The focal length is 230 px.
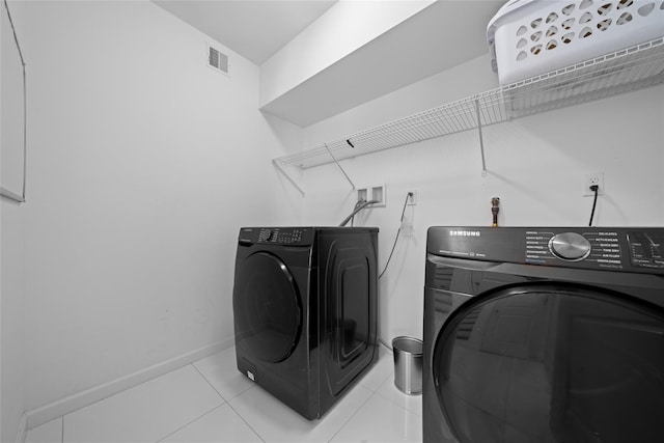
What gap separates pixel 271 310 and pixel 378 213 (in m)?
1.00

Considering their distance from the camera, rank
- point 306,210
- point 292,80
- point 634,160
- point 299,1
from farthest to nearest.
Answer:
point 306,210
point 292,80
point 299,1
point 634,160

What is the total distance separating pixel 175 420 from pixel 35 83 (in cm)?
167

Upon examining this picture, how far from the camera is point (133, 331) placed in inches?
51.6

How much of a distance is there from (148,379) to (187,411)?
0.42m

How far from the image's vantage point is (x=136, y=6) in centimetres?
135

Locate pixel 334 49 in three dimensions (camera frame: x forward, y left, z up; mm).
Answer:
(1427, -16, 1056)

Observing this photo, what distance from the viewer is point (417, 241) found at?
1.54 metres

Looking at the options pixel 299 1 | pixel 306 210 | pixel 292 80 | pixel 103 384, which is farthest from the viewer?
pixel 306 210

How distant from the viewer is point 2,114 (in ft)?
2.38

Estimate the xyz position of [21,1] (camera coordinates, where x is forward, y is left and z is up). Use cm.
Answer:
(98, 131, 93)

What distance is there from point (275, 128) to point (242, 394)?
1.94m

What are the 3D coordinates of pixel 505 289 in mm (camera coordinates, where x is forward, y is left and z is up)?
(632, -472, -186)

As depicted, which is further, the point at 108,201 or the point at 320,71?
the point at 320,71

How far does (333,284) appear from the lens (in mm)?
1115

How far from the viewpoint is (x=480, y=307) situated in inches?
25.8

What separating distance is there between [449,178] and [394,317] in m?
0.99

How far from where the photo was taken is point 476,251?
70 centimetres

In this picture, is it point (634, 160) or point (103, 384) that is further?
point (103, 384)

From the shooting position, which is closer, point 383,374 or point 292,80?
point 383,374

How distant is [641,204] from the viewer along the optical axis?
966 mm

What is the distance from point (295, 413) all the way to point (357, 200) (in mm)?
1371

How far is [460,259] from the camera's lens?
72 centimetres
